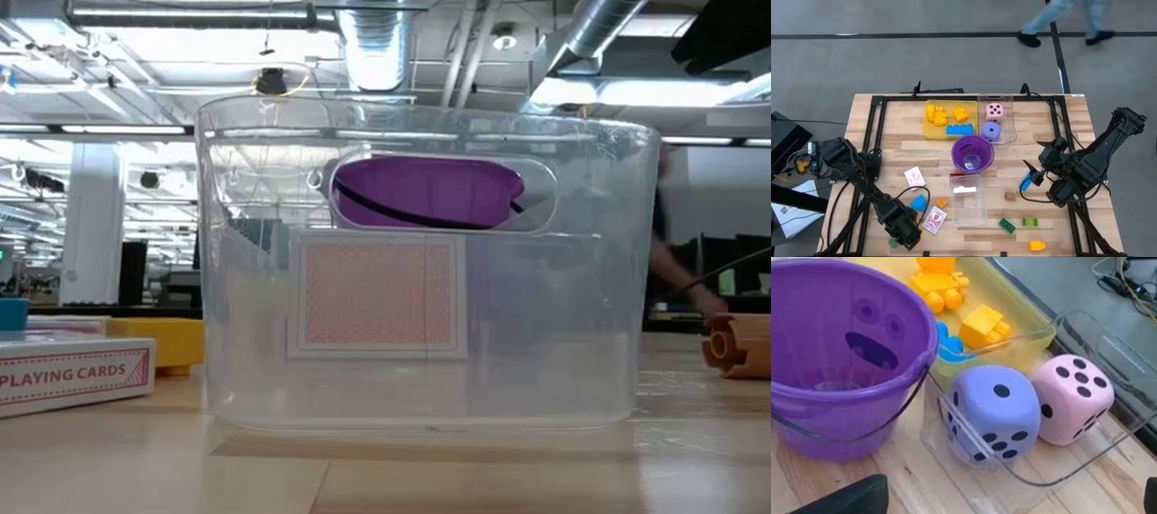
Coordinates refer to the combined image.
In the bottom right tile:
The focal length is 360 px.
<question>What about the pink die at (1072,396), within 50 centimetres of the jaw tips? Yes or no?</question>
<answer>Yes.</answer>
